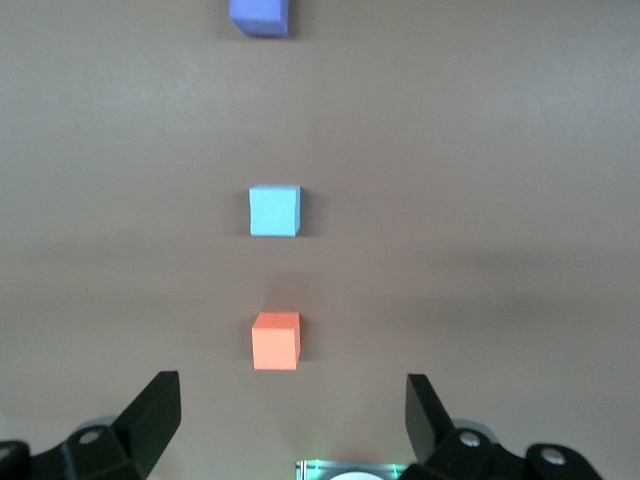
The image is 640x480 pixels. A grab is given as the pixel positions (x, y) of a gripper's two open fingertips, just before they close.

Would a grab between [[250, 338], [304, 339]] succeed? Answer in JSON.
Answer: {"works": true}

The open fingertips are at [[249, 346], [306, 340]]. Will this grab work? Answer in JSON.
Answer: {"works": true}

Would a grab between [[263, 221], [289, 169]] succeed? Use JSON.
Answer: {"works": false, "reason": "finger_hits_object"}

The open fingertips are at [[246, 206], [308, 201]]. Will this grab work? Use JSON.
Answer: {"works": true}

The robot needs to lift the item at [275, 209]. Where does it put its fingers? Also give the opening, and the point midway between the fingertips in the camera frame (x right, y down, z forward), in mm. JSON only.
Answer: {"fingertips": [[247, 209], [304, 209]], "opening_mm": 77, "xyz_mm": [-63, -44, 523]}

